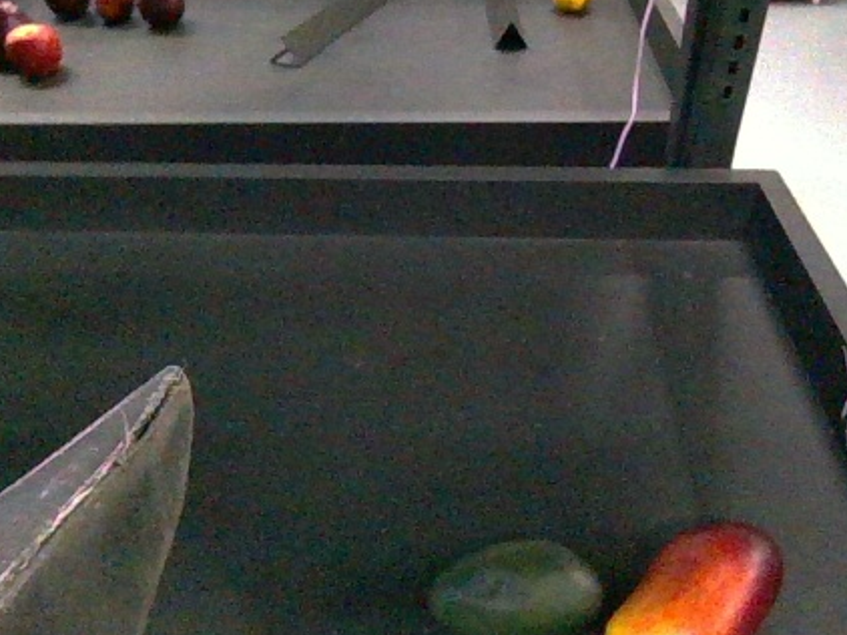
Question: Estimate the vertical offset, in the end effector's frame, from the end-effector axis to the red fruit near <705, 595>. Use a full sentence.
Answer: The TCP, moving up or down in the tool frame to center on the red fruit near <705, 595>, needs to go 32.5 centimetres down.

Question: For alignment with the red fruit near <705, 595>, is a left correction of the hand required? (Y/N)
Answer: N

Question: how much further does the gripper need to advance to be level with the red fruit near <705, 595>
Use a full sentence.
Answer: Looking down the gripper's axis, the fingertips are behind the red fruit near <705, 595> by 19.9 centimetres.

